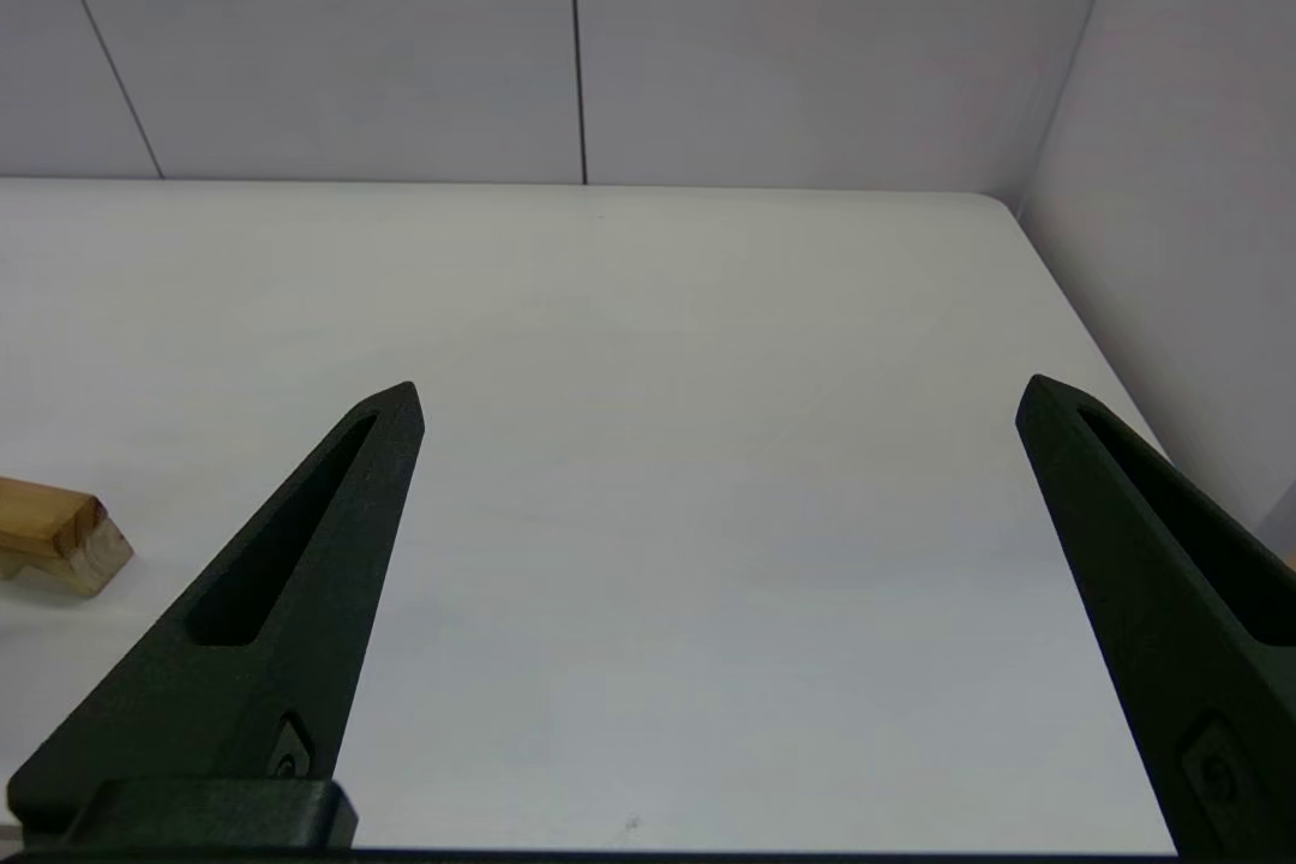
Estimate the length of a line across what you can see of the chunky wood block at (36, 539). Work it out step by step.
Real size: about 4.0 cm
Opposite edges: (31, 569), (47, 486)
Apparent size = sqrt((47 - 31)^2 + (569 - 486)^2) = 85 px
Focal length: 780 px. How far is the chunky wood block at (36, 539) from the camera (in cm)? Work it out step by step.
Distance = focal length * real size / apparent size = 780 * 4.0 / 85 = 36.7 cm
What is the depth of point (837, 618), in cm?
35.6
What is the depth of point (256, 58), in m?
0.615
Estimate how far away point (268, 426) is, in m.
0.459
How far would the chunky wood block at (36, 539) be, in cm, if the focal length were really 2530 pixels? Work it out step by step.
Distance = focal length * real size / apparent size = 2530 * 4.0 / 85 = 119.1 cm
